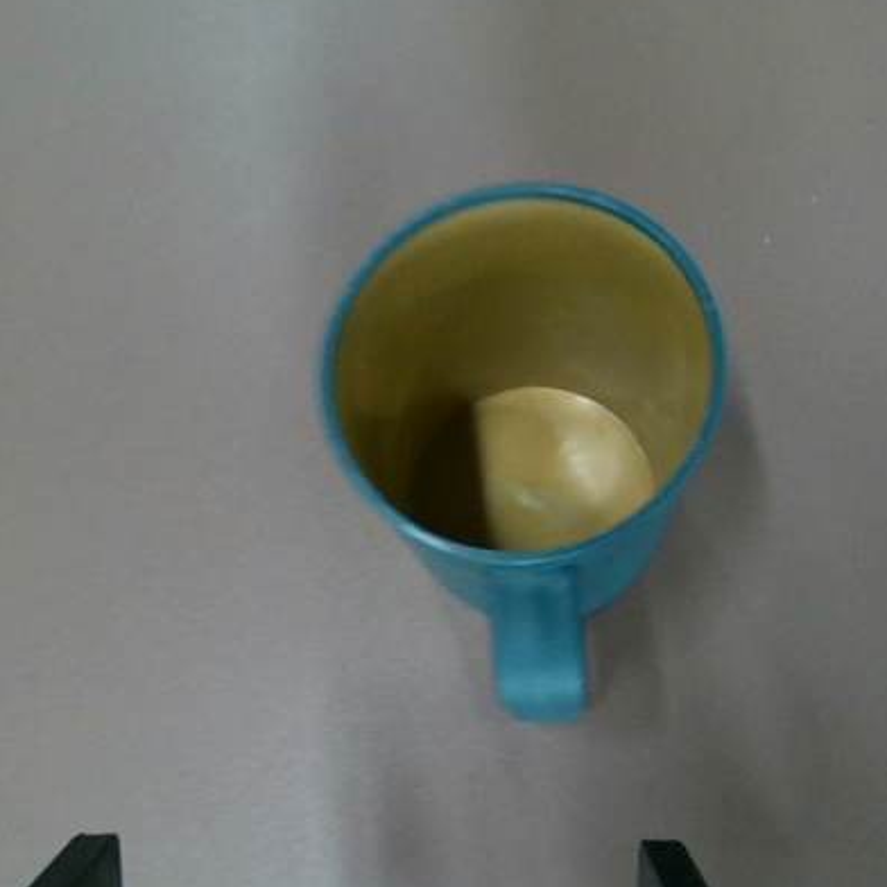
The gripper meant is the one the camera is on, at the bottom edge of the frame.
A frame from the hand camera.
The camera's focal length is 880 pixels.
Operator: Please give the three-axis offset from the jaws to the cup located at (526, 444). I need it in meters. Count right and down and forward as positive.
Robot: [+0.036, -0.077, +0.105]
